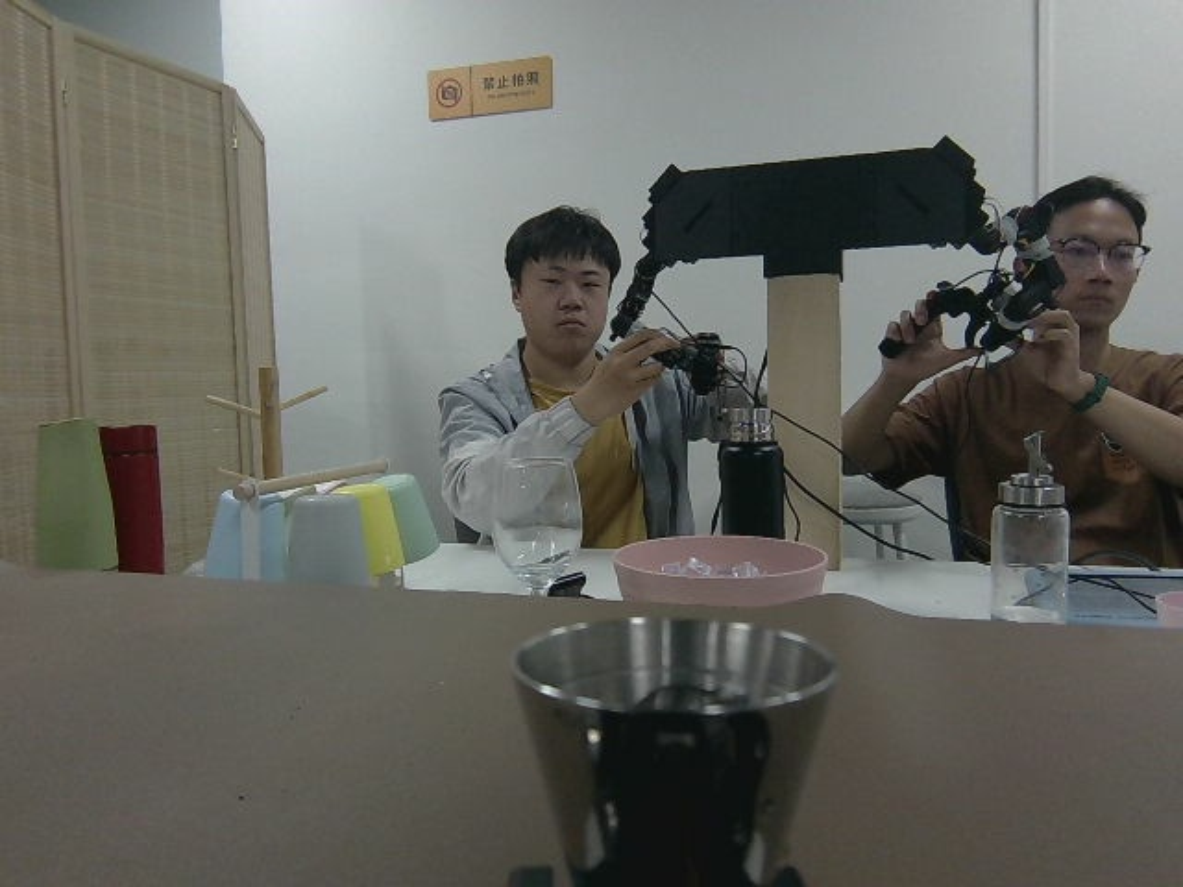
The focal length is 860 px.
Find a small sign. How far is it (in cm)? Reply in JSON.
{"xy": [500, 87], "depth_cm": 257.8}
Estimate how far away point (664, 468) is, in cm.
148.2
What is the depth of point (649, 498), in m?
1.473
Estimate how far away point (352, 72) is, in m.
2.695
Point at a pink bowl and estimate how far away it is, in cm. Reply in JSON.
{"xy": [769, 586], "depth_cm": 70.4}
